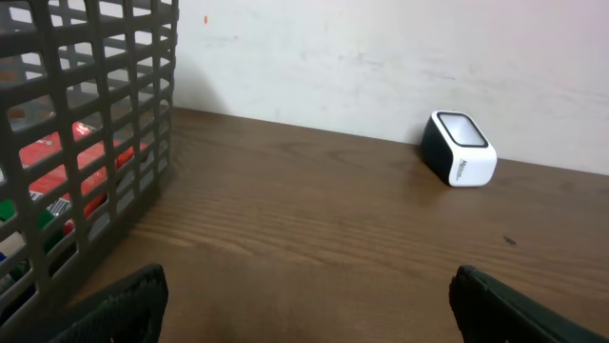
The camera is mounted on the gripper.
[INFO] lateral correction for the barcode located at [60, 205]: left
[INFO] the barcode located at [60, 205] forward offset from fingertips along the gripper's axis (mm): 104
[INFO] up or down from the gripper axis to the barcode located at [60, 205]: down
